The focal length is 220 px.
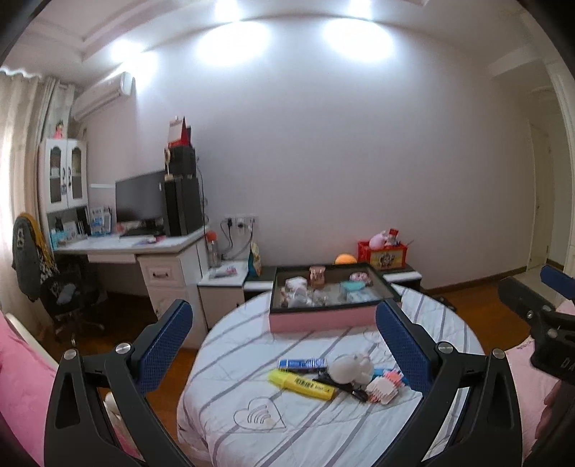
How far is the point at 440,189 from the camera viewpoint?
1473 mm

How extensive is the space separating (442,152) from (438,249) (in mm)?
832

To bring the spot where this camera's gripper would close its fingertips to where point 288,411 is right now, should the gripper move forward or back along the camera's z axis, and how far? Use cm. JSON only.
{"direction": "forward", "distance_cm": 10.2}

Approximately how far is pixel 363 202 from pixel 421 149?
691mm

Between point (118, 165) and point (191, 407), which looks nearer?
point (191, 407)

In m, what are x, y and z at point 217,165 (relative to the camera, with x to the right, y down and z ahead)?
(-0.471, -0.520, 1.515)

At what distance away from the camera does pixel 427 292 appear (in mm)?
1653

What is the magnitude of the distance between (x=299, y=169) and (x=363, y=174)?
473 millimetres

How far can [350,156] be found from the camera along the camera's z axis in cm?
146.4

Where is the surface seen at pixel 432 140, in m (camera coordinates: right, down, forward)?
(1.235, -0.792, 1.386)

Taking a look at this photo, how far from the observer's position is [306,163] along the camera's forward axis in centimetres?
148.8

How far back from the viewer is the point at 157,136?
58.09 inches

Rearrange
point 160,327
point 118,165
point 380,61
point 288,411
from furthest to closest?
point 118,165
point 380,61
point 288,411
point 160,327

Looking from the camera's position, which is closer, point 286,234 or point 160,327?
point 160,327

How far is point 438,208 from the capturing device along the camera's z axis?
1508mm

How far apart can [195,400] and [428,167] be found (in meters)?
1.949

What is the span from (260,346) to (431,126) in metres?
1.960

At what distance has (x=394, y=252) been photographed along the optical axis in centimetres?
138.2

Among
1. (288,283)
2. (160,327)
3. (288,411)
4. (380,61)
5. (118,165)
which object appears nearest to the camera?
(160,327)

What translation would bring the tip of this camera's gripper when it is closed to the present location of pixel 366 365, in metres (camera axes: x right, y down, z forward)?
(0.122, 0.151, 0.135)

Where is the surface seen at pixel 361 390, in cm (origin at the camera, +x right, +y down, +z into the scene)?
(11.4, 22.2, 24.7)

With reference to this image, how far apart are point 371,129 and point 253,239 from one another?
1211mm

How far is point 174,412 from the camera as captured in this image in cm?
74.2

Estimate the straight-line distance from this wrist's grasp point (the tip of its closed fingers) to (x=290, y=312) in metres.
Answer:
0.302

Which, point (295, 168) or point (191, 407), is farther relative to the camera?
point (295, 168)

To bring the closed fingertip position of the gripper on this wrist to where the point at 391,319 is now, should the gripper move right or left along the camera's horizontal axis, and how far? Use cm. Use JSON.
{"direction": "right", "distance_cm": 5.2}

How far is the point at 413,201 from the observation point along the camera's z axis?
4.953 ft
